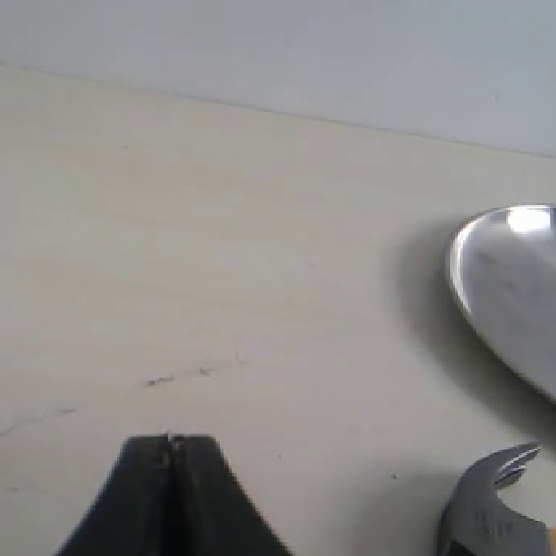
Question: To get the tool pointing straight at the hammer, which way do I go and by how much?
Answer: 121mm right and 124mm down in the gripper frame.

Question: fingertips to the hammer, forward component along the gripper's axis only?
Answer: Around 142mm to go.

